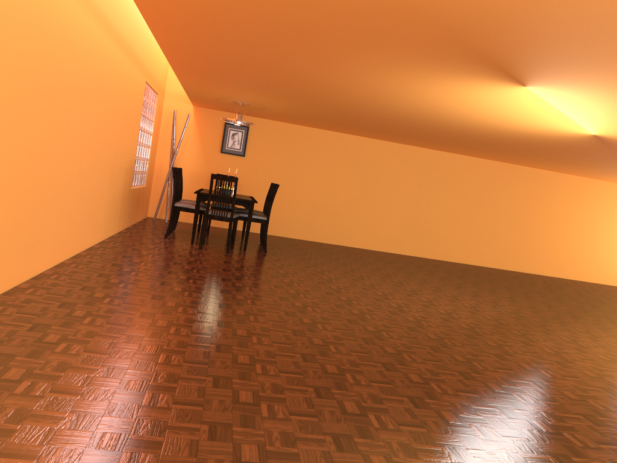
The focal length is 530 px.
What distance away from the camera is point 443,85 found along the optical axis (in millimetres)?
3884

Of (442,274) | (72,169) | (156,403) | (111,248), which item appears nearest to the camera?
(156,403)

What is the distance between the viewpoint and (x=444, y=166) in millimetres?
8474

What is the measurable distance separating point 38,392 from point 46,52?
203cm

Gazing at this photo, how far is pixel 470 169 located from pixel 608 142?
3.41m

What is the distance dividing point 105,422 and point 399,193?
281 inches

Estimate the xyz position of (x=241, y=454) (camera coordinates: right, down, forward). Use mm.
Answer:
(-204, 678, 1623)

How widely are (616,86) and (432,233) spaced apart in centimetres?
546

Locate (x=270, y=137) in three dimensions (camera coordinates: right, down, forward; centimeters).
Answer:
(-57, -141, 804)

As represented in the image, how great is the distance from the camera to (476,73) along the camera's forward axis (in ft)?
11.2

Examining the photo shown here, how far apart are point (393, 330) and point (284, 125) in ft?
16.9

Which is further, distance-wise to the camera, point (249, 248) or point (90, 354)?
point (249, 248)

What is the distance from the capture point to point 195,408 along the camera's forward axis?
188cm

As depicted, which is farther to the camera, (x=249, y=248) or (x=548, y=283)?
(x=548, y=283)

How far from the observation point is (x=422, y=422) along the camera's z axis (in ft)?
6.84

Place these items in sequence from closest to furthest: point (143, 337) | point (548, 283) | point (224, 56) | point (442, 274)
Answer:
point (143, 337) → point (224, 56) → point (442, 274) → point (548, 283)

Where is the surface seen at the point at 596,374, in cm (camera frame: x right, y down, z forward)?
(174, 86, 323)

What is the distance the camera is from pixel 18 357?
81.5 inches

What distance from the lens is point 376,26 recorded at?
2.80 m

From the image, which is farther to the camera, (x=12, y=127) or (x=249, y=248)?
(x=249, y=248)

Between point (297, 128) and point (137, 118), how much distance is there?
2.78 m

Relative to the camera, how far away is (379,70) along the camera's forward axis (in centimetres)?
375

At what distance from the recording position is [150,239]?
18.7ft
